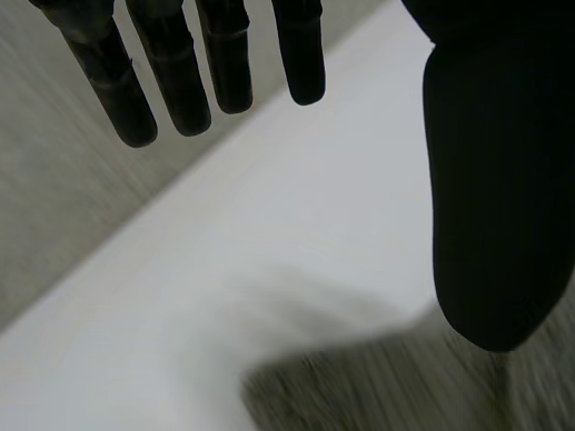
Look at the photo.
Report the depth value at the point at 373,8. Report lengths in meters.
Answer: About 0.820 meters from the camera.
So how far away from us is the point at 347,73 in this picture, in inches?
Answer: About 23.8 inches from the camera.
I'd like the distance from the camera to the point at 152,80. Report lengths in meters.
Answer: Roughly 0.584 meters.
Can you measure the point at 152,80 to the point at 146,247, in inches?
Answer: Approximately 9.2 inches.
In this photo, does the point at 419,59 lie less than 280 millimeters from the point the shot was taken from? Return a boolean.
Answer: False
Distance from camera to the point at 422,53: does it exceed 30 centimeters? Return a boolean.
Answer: True
